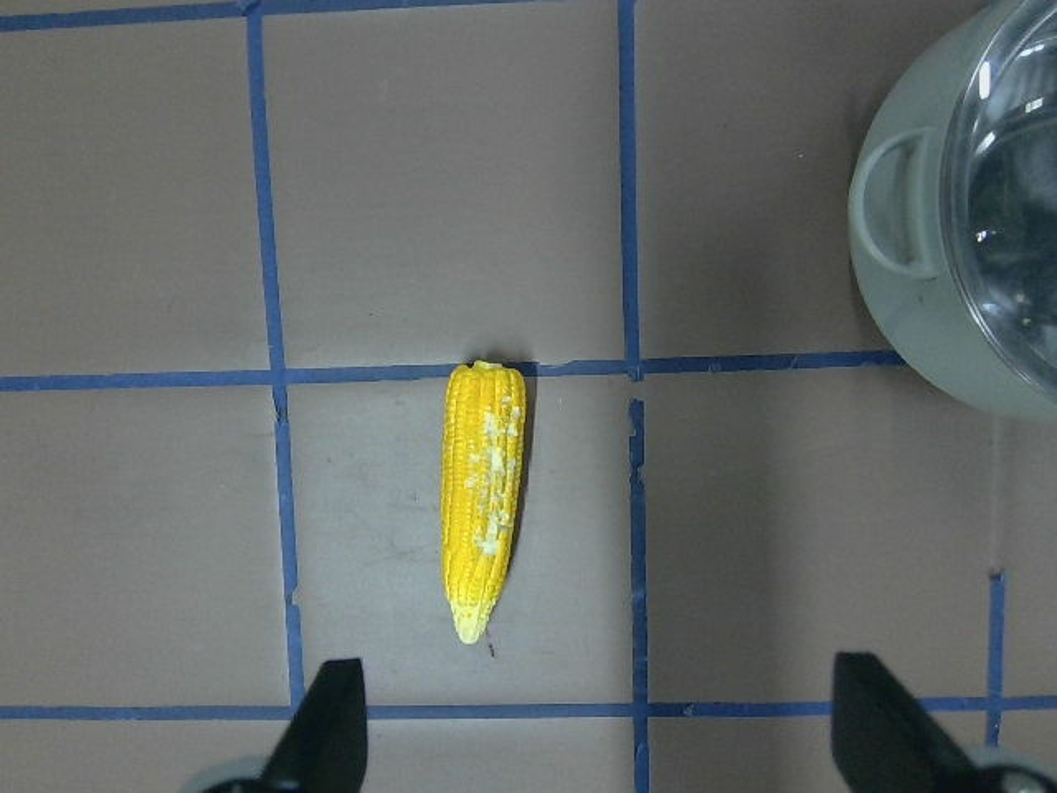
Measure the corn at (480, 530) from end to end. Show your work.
Actual span: about 18.0 cm
Opposite edges: (476, 642), (487, 363)
Apparent span = sqrt((487 - 476)^2 + (642 - 363)^2) = 279 px
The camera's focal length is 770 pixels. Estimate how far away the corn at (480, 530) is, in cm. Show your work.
Distance = focal length * actual span / apparent span = 770 * 18.0 / 279 = 49.7 cm
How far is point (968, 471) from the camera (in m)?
0.504
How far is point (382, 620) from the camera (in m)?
0.528
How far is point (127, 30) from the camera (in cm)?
49.4
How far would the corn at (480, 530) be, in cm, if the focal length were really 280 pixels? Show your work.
Distance = focal length * actual span / apparent span = 280 * 18.0 / 279 = 18.1 cm
